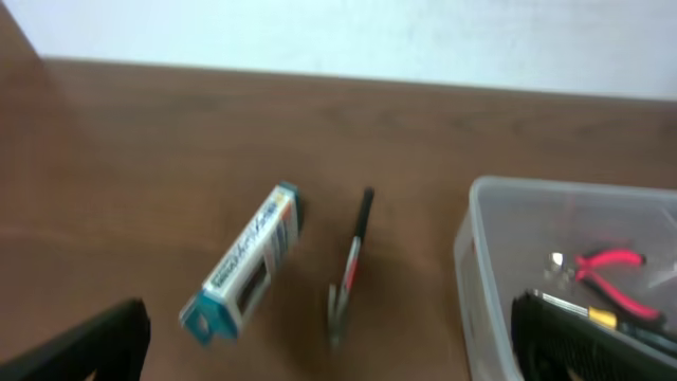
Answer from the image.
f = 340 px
In this picture, how far from the camera is pixel 117,289 (centimetres)? Answer in a sentence.
Answer:
The camera sees pixel 117,289 at a depth of 34 cm.
In this picture, how far from the camera is pixel 49,173 (centimetres)? Answer in a sentence.
Answer:
The camera sees pixel 49,173 at a depth of 44 cm.
In this picture, how far from the camera is pixel 150,187 (centimetres)? Answer in a sentence.
Answer:
The camera sees pixel 150,187 at a depth of 43 cm.
In this picture, how far from the camera is pixel 447,192 (centimetres)? Answer in a sentence.
Answer:
The camera sees pixel 447,192 at a depth of 44 cm.
In this picture, how far from the camera is pixel 285,237 (centimetres)? Answer in a sentence.
Answer:
The camera sees pixel 285,237 at a depth of 35 cm.
In this picture, how far from the camera is pixel 556,107 (centimetres)? Answer in a sentence.
Answer:
The camera sees pixel 556,107 at a depth of 57 cm.
In this picture, how far from the camera is pixel 451,258 (centimetres)? Answer in a sentence.
Answer:
The range from the camera to pixel 451,258 is 38 cm.
